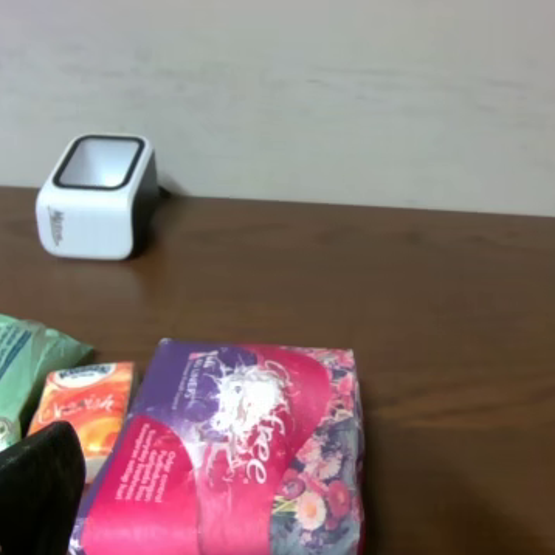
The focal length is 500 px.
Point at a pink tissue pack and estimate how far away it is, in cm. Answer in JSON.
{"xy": [230, 475], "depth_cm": 21.4}
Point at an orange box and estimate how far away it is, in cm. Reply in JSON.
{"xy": [86, 389], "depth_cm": 28.9}
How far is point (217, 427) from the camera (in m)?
0.235
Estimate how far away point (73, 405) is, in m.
0.280
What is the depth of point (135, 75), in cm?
52.4
